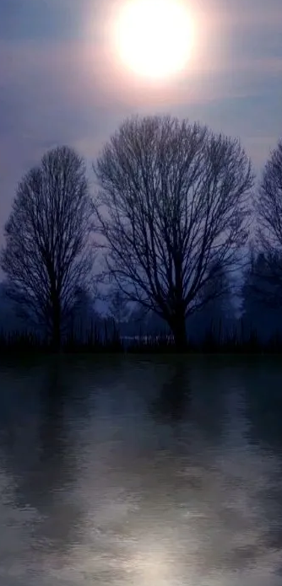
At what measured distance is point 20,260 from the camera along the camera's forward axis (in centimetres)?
3311

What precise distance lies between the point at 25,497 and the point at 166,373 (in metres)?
10.4

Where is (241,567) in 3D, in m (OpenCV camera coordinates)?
(0.56, 1.52, 5.20)

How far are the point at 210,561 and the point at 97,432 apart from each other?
4.78m

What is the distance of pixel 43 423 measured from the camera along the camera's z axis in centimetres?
1080

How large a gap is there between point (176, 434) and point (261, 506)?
10.8 feet

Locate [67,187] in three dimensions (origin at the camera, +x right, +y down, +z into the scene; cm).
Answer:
(-260, -372, 3287)

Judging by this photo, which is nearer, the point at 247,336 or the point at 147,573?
the point at 147,573

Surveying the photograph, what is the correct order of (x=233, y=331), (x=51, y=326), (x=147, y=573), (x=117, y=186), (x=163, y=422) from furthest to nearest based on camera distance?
(x=51, y=326)
(x=117, y=186)
(x=233, y=331)
(x=163, y=422)
(x=147, y=573)

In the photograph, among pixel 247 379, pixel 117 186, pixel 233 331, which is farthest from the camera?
pixel 117 186

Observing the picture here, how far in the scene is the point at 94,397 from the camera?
43.8 ft

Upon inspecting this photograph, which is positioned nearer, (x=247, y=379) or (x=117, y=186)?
(x=247, y=379)

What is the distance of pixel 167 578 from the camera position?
196 inches

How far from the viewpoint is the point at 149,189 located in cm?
2727

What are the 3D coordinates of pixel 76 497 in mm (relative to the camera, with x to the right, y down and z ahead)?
(-475, 1507, 6908)

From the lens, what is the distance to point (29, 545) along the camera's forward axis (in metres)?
5.66

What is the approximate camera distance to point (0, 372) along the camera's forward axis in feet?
57.7

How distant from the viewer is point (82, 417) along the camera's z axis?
1117 centimetres

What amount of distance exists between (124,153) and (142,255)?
310 centimetres

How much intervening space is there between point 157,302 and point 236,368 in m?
9.35

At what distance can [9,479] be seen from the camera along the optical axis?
299 inches

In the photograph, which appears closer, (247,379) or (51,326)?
(247,379)

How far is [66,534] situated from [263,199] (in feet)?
80.8
